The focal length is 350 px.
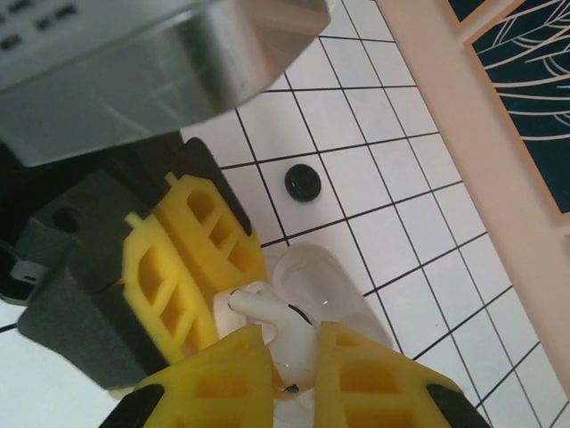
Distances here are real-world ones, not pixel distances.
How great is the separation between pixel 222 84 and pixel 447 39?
27.78 inches

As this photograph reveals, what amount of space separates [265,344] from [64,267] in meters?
0.046

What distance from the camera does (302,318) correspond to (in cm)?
8.8

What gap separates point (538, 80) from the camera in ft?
1.696

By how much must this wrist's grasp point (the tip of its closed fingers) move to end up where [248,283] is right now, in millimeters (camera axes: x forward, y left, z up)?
(26, 14, 12)

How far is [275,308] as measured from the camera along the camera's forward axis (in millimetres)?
92

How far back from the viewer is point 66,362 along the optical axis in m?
0.279

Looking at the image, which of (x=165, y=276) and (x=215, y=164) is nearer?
(x=165, y=276)

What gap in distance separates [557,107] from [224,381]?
628 mm

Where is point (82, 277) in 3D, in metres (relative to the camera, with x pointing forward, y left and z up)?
(0.072, 0.042, -0.012)

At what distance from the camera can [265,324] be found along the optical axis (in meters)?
0.092

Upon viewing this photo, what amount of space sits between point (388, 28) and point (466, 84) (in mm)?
199

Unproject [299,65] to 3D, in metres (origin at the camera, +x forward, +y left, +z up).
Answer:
(0.526, -0.022, 0.228)

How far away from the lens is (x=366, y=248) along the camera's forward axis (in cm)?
47.1

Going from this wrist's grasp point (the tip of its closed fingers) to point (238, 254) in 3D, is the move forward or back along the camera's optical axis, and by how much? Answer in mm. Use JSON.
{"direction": "forward", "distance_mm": 28}

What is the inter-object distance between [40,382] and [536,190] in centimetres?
67.3

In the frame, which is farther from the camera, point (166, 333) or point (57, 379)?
point (57, 379)

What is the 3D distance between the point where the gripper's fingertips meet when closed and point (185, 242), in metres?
0.042

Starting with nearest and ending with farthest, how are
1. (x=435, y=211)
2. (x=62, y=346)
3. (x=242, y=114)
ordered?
(x=62, y=346), (x=242, y=114), (x=435, y=211)

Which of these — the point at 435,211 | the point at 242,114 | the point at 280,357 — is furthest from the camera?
the point at 435,211

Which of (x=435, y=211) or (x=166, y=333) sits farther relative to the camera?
(x=435, y=211)

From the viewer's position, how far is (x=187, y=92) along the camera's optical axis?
34mm

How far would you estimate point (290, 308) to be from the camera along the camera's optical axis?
91 mm

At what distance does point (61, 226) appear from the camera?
7.3cm

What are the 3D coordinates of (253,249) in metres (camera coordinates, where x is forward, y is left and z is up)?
(0.125, 0.011, -0.011)

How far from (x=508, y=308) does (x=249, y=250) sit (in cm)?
60.8

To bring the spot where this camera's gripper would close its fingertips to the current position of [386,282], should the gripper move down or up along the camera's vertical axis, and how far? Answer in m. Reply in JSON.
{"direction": "down", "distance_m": 0.052}
